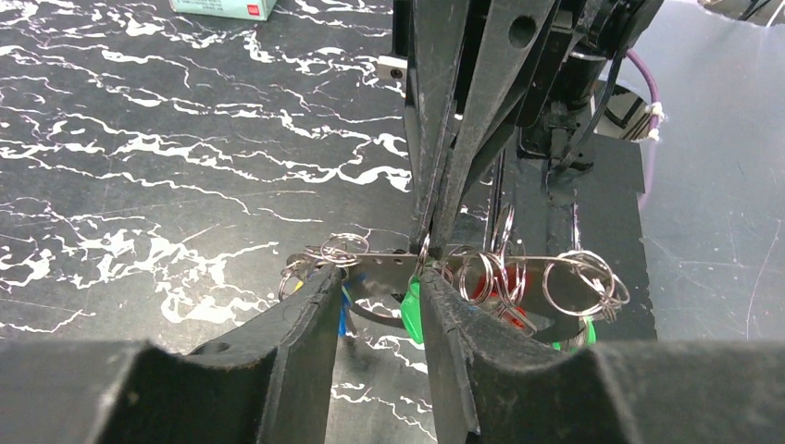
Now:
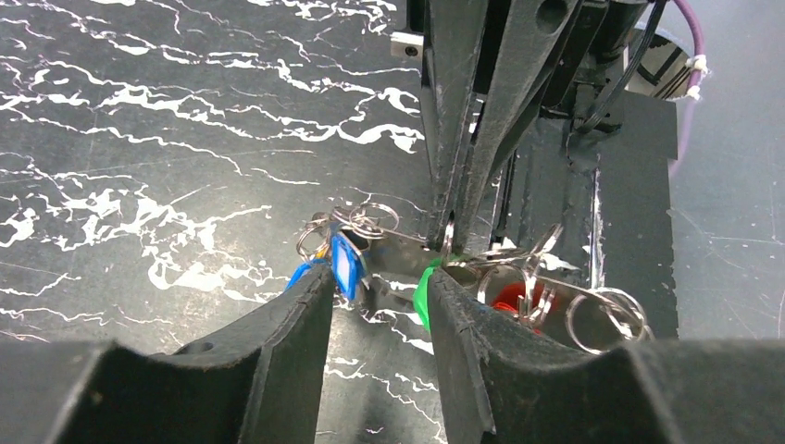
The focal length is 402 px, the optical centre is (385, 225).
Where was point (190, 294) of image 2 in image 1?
[202, 327]
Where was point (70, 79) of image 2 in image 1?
[87, 129]
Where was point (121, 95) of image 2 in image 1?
[135, 143]
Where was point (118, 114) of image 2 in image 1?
[132, 160]
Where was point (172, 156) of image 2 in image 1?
[183, 198]
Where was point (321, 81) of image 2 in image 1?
[321, 129]
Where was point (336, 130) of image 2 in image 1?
[336, 172]
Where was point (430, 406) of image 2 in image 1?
[433, 426]
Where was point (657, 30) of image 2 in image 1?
[618, 81]
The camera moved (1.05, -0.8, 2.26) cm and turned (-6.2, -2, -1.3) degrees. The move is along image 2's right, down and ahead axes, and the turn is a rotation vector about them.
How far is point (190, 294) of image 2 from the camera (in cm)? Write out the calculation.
In image 1: (202, 327)
Lens distortion: small
With the camera's turn undone = (202, 327) rotated by (6.2, 2, 1.3) degrees = (221, 277)
Parallax in x = 221 - 190 = 31 px
Pixels from centre = 221 - 385 = -164 px
Depth = (focal length × move right - pixels from centre × move ahead) / parallax = (402 × 1.05 - (-164) × 2.26) / 31 = (422.1 - (-370.64)) / 31 = 792.74 / 31 = 25.6 cm
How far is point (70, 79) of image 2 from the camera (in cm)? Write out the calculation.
In image 1: (87, 129)
Lens distortion: small
With the camera's turn undone = (87, 129) rotated by (6.2, 2, 1.3) degrees = (102, 78)
Parallax in x = 102 - 70 = 32 px
Pixels from centre = 102 - 385 = -283 px
Depth = (focal length × move right - pixels from centre × move ahead) / parallax = (402 × 1.05 - (-283) × 2.26) / 32 = (422.1 - (-639.58)) / 32 = 1061.68 / 32 = 33.2 cm
